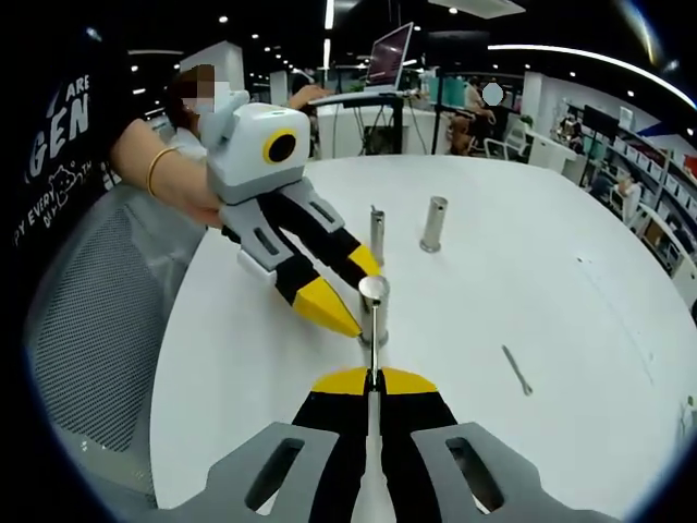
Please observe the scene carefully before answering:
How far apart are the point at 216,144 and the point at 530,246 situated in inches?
15.42

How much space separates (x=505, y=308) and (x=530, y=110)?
6.135 m

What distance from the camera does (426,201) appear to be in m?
0.367

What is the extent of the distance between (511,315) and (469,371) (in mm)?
81

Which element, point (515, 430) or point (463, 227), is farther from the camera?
point (463, 227)

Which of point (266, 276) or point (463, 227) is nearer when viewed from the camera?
point (266, 276)

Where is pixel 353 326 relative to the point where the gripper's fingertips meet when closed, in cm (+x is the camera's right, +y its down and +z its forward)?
(-1.0, -2.4, 1.8)

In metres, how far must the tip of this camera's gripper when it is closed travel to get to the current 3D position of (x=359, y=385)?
0.039

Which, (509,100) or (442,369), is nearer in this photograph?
(442,369)

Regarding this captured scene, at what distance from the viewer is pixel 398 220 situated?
32.0cm

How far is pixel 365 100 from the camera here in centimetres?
53.4

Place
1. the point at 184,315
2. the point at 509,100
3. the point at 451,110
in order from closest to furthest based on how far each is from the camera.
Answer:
the point at 184,315 < the point at 451,110 < the point at 509,100

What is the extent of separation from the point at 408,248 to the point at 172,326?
0.293 meters

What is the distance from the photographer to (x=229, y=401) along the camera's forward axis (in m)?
0.138

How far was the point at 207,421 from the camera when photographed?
12.1 centimetres

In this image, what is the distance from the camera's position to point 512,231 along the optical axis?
307mm

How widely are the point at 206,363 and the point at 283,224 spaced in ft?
0.479

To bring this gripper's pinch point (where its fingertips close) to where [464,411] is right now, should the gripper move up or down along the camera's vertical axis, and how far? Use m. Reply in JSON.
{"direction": "down", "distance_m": 0.045}

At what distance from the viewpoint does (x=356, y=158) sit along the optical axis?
1.796 feet

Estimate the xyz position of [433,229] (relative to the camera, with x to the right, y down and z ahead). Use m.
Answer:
(0.080, -0.042, 0.250)

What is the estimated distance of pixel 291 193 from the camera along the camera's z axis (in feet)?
0.577

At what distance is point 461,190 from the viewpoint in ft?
1.342

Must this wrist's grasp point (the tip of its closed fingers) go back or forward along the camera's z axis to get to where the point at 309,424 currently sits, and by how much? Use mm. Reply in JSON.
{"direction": "back", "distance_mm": 67}

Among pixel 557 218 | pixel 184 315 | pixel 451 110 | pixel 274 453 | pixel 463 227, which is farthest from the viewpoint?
pixel 451 110

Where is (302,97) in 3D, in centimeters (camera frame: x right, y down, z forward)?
(-16.5, -46.0, 48.9)

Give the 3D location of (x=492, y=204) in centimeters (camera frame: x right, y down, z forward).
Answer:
(24.2, -11.6, 37.2)

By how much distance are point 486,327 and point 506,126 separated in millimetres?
2705
